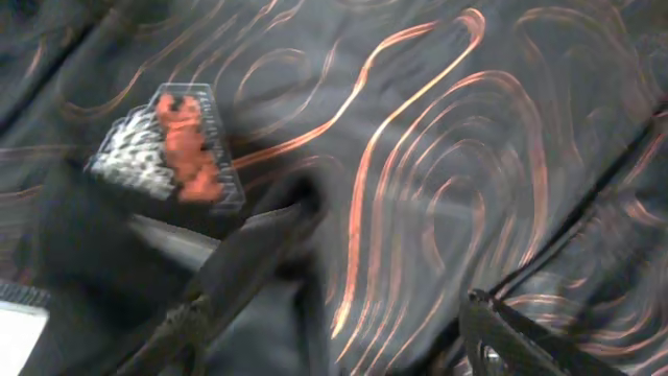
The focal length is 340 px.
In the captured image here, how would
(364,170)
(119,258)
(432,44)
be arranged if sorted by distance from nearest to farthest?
1. (119,258)
2. (364,170)
3. (432,44)

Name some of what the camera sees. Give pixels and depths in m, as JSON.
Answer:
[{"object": "small orange-and-white chest logo", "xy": [171, 146], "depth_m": 0.165}]

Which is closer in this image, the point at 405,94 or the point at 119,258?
the point at 119,258

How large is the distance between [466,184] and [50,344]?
21.1 centimetres

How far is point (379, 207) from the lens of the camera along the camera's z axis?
0.595 feet

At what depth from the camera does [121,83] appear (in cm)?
16.8

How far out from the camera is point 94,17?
17.2 cm

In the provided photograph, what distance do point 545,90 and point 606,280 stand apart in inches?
4.95

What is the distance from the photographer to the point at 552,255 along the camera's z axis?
198mm

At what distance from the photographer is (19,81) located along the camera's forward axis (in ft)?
0.52

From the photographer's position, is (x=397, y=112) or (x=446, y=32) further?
(x=446, y=32)

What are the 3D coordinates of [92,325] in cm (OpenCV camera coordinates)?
(-10.4, 5.8, 14.2)

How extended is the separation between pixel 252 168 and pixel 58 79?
101mm

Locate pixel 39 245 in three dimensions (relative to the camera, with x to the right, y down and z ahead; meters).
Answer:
(-0.129, 0.025, 0.145)

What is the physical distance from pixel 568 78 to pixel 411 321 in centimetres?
19.8

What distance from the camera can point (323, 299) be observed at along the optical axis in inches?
6.48

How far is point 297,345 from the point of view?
0.517 feet

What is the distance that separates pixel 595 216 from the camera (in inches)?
8.31
